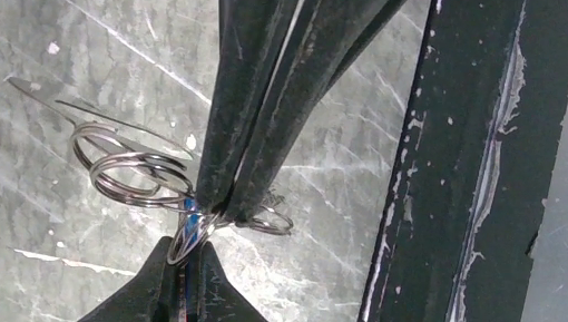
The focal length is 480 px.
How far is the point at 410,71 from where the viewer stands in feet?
1.10

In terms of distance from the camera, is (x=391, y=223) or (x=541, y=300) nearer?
(x=391, y=223)

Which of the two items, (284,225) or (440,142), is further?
(440,142)

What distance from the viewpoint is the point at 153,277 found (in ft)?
0.34

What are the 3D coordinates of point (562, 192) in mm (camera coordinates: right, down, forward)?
(194, 23, 370)

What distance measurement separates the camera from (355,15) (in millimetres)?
74

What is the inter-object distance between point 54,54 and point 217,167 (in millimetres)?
216

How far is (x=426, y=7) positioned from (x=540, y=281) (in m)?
0.21

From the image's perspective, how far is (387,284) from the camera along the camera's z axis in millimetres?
325

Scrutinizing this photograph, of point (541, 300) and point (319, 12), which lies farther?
point (541, 300)

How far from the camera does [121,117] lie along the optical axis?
0.886 feet

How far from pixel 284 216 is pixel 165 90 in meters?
0.10

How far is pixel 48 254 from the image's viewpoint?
0.25 meters

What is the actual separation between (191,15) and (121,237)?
13.8cm

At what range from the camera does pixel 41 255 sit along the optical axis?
0.828 feet

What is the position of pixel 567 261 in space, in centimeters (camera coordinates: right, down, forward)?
(19.9, 7.2, 37.1)

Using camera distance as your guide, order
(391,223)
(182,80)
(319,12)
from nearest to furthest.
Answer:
(319,12) < (182,80) < (391,223)

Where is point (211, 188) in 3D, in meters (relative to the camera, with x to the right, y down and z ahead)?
(-0.014, 0.005, 0.090)

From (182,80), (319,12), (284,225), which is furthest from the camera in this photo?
(284,225)

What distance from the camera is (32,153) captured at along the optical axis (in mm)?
253

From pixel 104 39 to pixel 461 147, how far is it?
0.24 metres

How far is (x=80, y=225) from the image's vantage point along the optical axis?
10.25 inches

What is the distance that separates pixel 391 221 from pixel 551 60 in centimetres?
16.2
